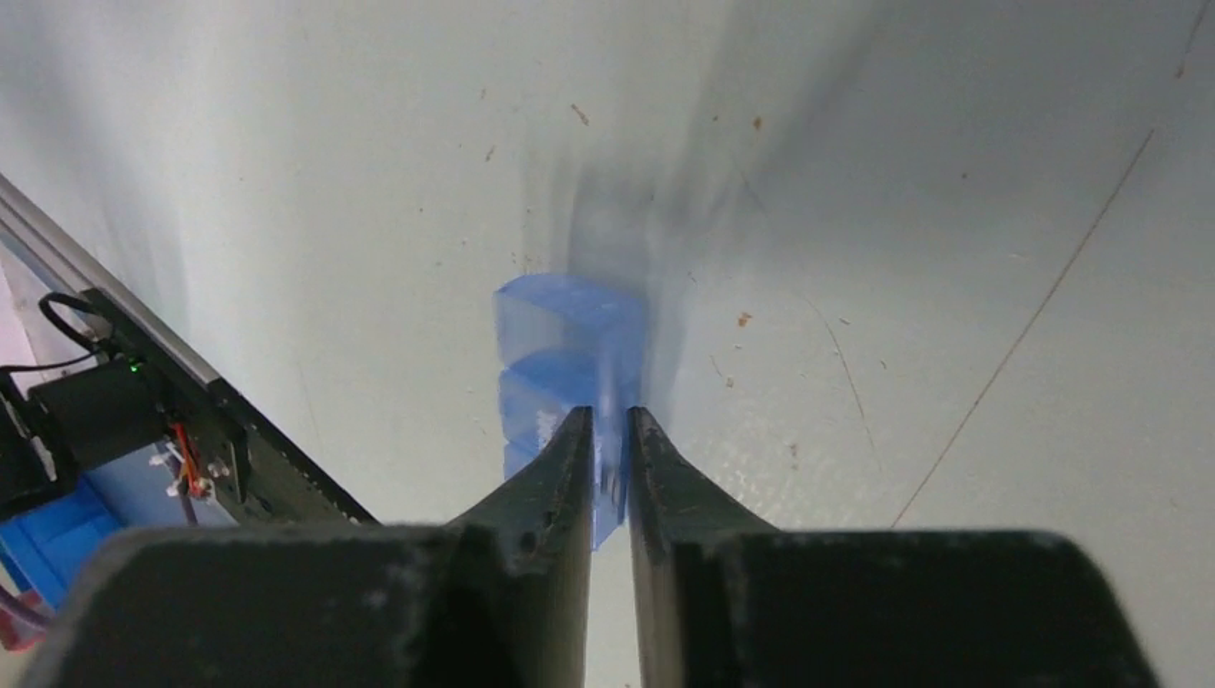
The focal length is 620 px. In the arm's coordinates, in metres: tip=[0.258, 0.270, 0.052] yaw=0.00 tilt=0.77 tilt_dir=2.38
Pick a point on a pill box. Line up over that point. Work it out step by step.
Pill box: pixel (563, 351)
Going straight down, the gripper lands at: (686, 365)
Gap right in the image ≈ -0.021 m
Gap up in the image ≈ 0.009 m
Image right, in the arm's axes = (cos(yaw), sin(yaw)) = (cos(0.00), sin(0.00)) = (1.000, 0.000)
Image up, in the arm's axes = (-sin(yaw), cos(yaw)) = (0.000, 1.000)
Move = gap right · image right + gap up · image up = -0.021 · (1.000, 0.000) + 0.009 · (0.000, 1.000) = (-0.021, 0.009) m
Target = tip + move = (0.258, 0.270) + (-0.021, 0.009) = (0.237, 0.279) m
Distance to move = √((-0.021)² + 0.009²) = 0.023 m
Already lined up (within 0.02 m)? 0.023 ≥ 0.02, so no
